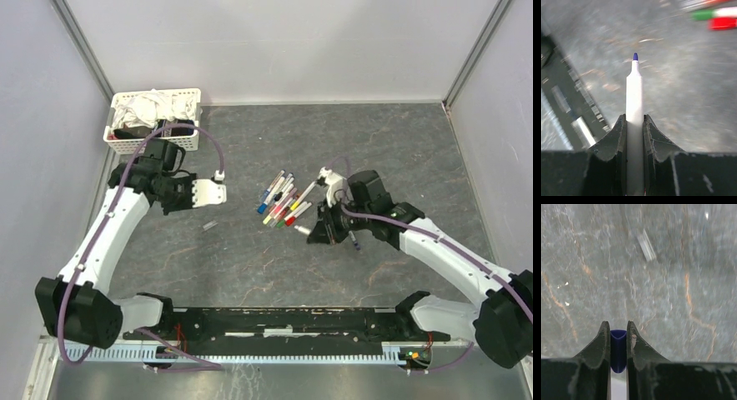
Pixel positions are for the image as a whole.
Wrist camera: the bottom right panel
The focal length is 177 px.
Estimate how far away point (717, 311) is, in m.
0.278
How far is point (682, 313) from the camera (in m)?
0.298
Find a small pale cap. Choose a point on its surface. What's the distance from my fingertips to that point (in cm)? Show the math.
Where the fingertips would meet: at (619, 324), depth ≈ 14.9 cm
Small pale cap: at (647, 245), depth ≈ 25.9 cm
Ahead = object depth − fingertip depth = 25.9 − 14.9 = 11.0 cm
Right of the fingertips ≈ 3.9 cm
Down from the fingertips ≈ -10.3 cm
Straight-line distance = √(ahead² + right² + down²) = √(11.0² + 3.9² + (-10.3)²) = 15.6 cm
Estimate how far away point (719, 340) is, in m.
0.300
